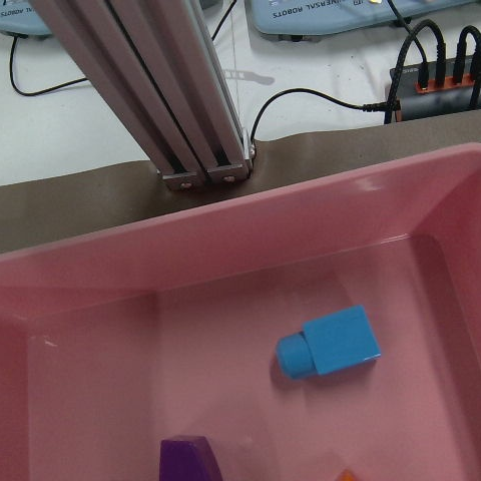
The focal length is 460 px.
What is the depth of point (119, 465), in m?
0.30
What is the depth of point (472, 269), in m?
0.27
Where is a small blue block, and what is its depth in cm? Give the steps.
Pixel: (338, 341)
Edges: (279, 360), (371, 330)
Apparent size = √((371 − 279)² + (360 − 330)²) = 97 px
Physical size ≈ 5.7 cm
Depth = focal length × physical size ÷ apparent size = 460 × 5.7 ÷ 97 = 27.0 cm
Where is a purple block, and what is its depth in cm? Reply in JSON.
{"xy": [188, 460], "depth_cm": 26.7}
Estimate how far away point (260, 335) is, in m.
0.31
